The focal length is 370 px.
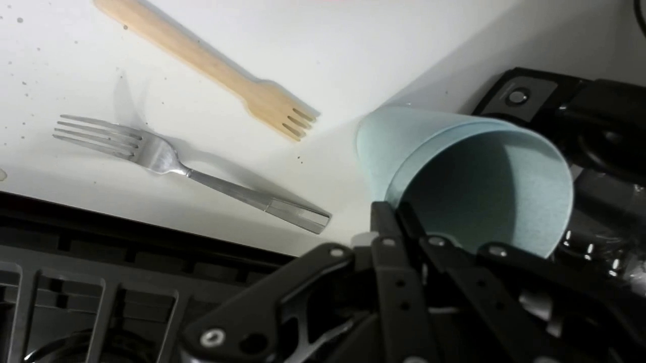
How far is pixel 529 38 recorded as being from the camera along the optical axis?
0.301 meters

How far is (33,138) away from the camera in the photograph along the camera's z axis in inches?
9.93

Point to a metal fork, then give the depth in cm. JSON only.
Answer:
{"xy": [227, 186], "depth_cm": 29.3}

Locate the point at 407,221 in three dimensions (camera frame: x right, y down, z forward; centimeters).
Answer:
(3.2, 1.5, 14.7)

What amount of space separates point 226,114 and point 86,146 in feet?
0.323

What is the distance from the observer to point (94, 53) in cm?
24.0

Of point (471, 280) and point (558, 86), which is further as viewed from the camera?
point (558, 86)

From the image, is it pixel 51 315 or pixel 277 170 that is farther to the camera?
pixel 51 315

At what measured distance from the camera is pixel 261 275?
327mm

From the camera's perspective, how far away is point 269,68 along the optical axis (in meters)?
0.267

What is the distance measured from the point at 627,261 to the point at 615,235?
17mm

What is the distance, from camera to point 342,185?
0.318 metres

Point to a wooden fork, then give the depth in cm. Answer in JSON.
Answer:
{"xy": [201, 60], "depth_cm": 25.5}

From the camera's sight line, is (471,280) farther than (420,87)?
No

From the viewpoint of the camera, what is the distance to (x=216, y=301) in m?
0.297

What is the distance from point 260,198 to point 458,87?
0.186 metres

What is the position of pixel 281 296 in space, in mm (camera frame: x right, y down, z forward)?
(-12, 30, 99)

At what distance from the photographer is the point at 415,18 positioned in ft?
0.902

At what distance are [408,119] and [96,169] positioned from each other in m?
0.223
